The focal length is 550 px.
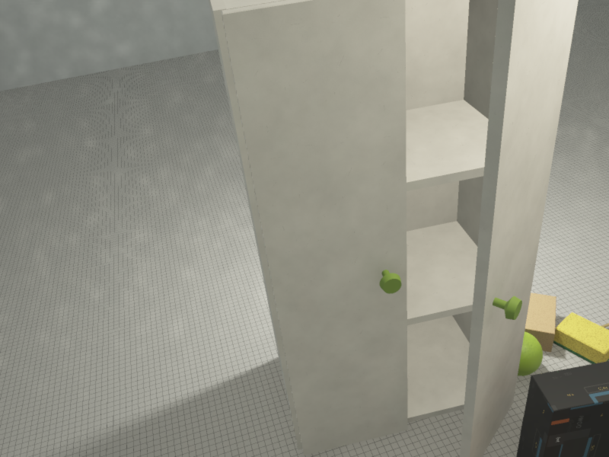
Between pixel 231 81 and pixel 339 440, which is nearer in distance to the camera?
pixel 231 81

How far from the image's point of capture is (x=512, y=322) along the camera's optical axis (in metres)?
0.747

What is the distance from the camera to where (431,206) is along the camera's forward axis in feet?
3.078

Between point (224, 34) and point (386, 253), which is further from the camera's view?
point (386, 253)

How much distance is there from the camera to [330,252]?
2.202 feet

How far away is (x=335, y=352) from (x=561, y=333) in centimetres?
47.9

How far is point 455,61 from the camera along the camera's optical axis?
0.805 meters

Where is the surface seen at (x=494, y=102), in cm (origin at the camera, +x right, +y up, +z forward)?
(16.9, 11.2, 48.7)

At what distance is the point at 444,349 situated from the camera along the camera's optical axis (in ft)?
3.342

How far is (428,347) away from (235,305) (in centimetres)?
42.5

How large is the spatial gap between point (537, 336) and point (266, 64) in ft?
2.428

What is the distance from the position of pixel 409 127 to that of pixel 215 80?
1.876m

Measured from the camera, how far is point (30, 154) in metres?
2.023

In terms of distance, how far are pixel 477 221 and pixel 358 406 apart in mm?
347

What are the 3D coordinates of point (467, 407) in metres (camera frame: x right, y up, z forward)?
(0.215, -0.237, 0.725)

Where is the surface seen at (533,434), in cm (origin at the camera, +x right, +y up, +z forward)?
(31.0, -27.9, 74.2)

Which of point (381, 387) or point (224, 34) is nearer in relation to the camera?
point (224, 34)

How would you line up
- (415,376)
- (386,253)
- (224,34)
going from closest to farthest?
(224,34) < (386,253) < (415,376)

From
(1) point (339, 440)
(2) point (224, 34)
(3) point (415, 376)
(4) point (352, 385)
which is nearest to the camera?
(2) point (224, 34)

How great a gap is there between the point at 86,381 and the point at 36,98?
1.928 metres

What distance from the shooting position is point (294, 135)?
0.579m

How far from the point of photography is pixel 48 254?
57.22 inches

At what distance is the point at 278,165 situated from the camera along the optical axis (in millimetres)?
594
